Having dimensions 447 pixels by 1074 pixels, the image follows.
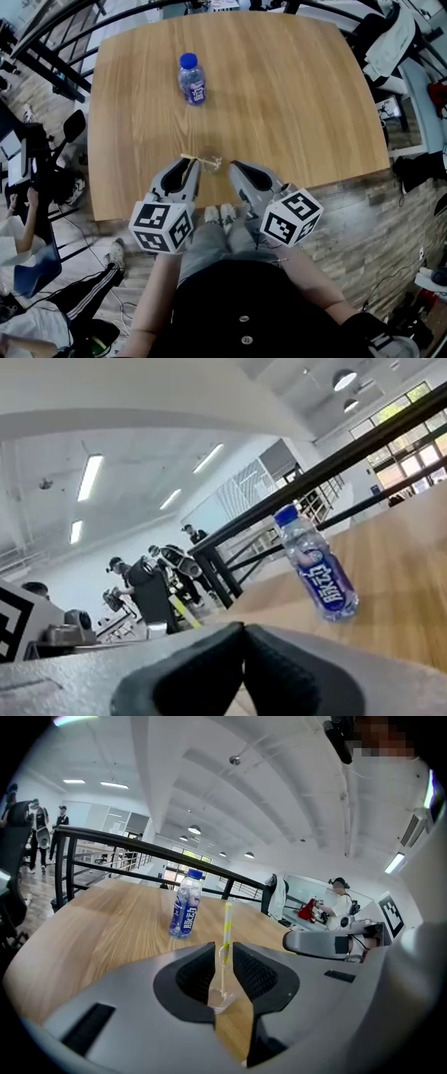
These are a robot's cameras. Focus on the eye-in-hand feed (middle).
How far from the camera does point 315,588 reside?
1.009ft

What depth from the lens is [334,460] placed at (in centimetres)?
72.0

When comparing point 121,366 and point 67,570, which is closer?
point 121,366

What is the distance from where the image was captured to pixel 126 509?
5423mm

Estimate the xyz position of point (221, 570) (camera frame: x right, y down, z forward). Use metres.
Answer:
(-0.010, 0.225, 1.377)

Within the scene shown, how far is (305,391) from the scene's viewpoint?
4.63 metres

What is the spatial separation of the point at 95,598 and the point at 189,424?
16.388 feet

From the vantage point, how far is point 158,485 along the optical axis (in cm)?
541.9

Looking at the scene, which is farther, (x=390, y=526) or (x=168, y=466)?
(x=168, y=466)

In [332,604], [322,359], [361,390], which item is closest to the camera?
[332,604]

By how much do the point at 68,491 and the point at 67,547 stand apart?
2.12 m

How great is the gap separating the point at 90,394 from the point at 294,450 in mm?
4777

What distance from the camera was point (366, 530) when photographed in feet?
1.83

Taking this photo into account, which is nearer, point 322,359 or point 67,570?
point 322,359

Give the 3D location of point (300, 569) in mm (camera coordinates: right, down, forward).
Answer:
(120, 52, 312)

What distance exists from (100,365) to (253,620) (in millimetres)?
2189

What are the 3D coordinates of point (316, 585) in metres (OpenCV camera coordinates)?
(0.145, 0.078, 0.304)

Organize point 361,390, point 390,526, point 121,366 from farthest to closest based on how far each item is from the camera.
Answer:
point 361,390, point 121,366, point 390,526

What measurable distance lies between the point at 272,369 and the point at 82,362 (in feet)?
13.02

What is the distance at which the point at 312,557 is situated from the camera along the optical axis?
293 mm

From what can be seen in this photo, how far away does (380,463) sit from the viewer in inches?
201.28

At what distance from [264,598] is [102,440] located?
3.90 metres

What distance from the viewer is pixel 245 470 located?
206.83 inches
